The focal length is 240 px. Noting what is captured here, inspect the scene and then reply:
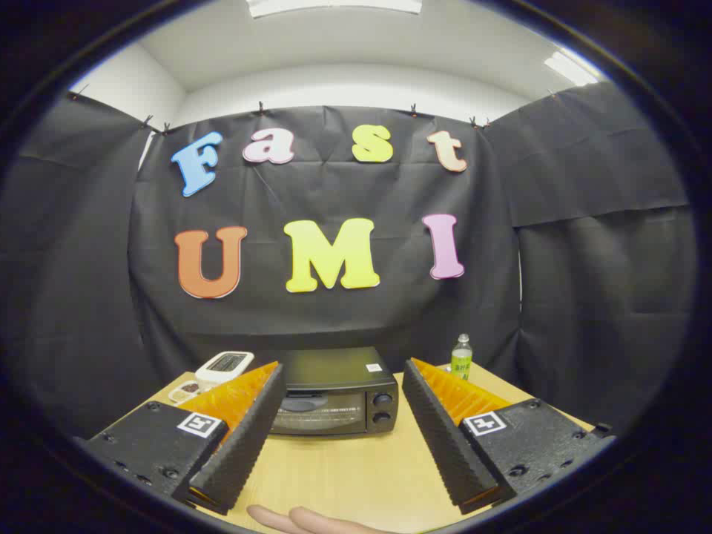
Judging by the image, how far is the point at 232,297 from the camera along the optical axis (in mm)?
787

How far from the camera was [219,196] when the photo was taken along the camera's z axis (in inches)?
32.16

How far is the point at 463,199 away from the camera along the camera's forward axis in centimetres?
96.0

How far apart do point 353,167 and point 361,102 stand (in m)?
0.515

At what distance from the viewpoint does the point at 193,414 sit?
2.28 inches

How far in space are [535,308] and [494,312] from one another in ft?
0.843

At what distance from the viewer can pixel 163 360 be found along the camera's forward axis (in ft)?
2.257

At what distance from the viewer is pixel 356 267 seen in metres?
0.879

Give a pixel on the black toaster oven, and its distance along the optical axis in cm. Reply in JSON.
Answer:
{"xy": [334, 392], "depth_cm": 38.8}

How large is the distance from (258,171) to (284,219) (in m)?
0.278

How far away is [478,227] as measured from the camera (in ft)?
3.173

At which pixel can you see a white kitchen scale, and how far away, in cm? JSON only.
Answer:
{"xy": [223, 366], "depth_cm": 51.6}

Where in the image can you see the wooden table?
[347, 466]

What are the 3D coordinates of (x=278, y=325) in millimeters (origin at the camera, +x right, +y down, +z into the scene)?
(-277, 239, 802)

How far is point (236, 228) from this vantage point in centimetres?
82.0

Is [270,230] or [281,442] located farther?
[270,230]

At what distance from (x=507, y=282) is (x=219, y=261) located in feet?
4.084

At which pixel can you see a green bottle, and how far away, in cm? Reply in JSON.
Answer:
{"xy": [462, 356], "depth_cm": 57.8}

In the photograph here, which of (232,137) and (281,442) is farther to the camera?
(232,137)

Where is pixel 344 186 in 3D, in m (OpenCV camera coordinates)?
(-0.044, -0.368, 0.904)

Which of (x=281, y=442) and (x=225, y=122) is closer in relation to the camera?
(x=281, y=442)
